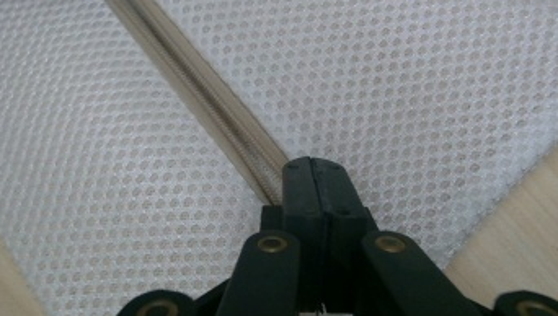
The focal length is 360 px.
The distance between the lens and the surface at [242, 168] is 4.0 in.
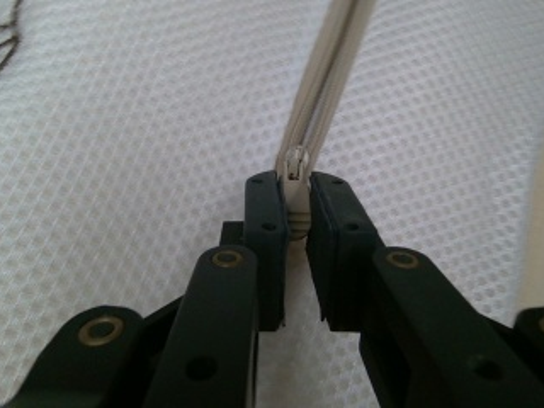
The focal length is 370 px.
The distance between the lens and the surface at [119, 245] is 4.3 in.
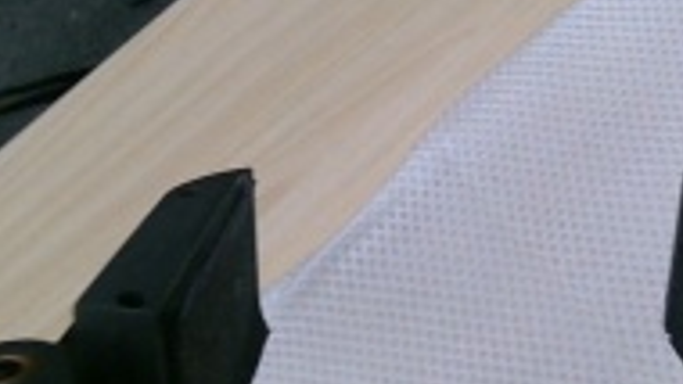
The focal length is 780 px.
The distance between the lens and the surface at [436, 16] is 11.9 in.
